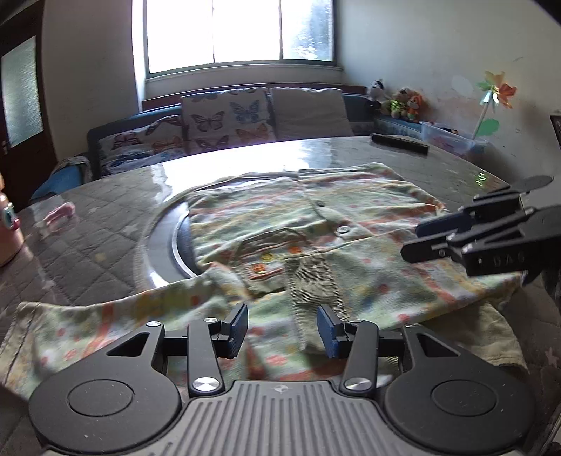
> Estimate, in the real 3D scene, the distance from the table at (105, 228) to the black remote at (400, 144).
683 mm.
> Is the table at (105, 228) more than 180 mm from where the picture was taken? True or false?
True.
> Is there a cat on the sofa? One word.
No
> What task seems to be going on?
Grippers seem to be handling or folding cloth on a table.
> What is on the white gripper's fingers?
The gripper is black, not white.
